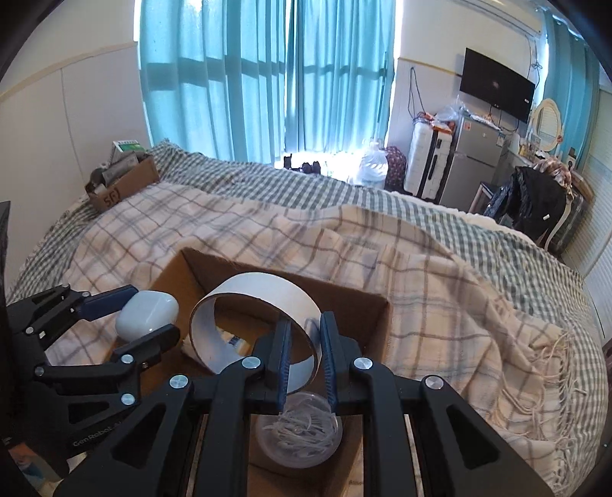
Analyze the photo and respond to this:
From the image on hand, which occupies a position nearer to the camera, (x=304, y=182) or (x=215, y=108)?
(x=304, y=182)

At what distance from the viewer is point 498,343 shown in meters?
0.21

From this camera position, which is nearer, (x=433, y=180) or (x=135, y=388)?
(x=135, y=388)

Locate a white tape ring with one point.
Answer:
[245,298]

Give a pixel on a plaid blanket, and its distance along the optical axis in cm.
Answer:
[440,275], 29.2 cm

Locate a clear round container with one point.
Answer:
[298,436]

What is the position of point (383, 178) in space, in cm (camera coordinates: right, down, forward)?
(54.0, -54.7, 152.8)

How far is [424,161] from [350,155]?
0.78 metres

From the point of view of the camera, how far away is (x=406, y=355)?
0.779ft

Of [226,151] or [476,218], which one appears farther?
[226,151]

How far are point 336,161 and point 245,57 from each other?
4.153 feet

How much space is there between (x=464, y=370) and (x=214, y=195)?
53.8 centimetres

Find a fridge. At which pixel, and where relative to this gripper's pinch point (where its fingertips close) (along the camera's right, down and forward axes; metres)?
(471, 168), offset (1.263, -0.708, 1.260)

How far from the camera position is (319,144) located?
7.188 ft

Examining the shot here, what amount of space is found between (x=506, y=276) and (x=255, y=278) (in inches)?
16.84

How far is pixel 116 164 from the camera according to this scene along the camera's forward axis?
0.44 m

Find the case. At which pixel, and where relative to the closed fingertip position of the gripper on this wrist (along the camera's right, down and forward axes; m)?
(147,319), offset (-0.110, 0.007, 0.003)

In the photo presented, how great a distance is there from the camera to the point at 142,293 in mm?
153

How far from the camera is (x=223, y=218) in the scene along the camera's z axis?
0.41 metres

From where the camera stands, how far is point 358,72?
1592 mm

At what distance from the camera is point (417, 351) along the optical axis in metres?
0.24

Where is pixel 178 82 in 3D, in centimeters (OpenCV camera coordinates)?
(-59.9, -82.2, 76.4)
